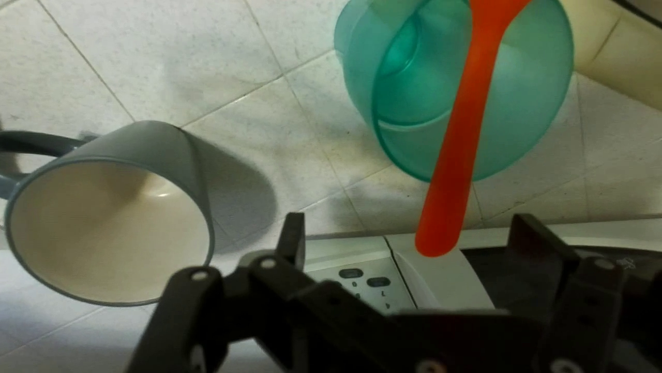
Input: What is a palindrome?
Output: A palindrome is a word or phrase that reads the same forwards and backwards.
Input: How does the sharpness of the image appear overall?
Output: Slightly soft
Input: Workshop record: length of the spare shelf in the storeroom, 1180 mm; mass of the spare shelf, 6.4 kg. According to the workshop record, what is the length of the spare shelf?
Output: 1180 mm
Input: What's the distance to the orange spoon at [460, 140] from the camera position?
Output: I'd estimate 0.157 meters.
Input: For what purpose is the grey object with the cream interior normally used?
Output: Holding drinks
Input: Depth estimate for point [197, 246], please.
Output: 0.230 meters.
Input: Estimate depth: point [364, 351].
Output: 0.074 meters or so.
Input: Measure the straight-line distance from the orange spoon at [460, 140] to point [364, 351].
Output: About 0.108 meters, straight-line.
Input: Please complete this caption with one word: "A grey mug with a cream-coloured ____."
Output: Interior
